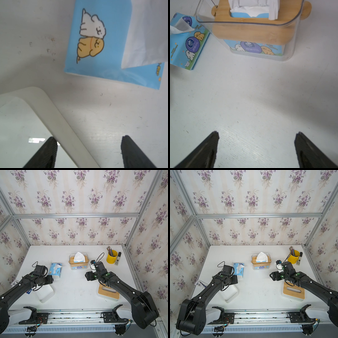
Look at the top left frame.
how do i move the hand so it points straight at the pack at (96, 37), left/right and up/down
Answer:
0.2 inches right; 3.1 inches up
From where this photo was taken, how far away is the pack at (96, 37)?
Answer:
3.3 inches
